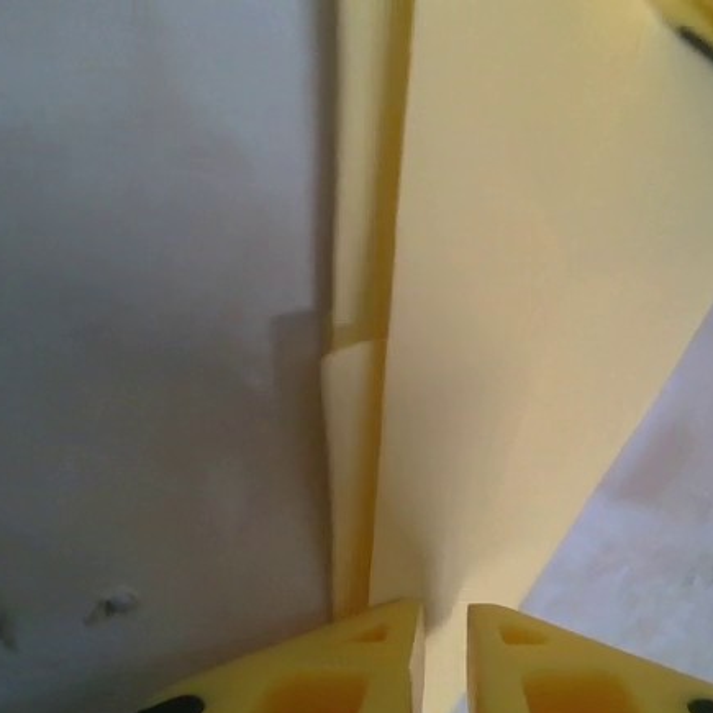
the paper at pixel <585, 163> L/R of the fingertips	right
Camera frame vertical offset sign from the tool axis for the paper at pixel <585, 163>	up
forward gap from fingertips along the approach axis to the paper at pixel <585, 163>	3.0 cm
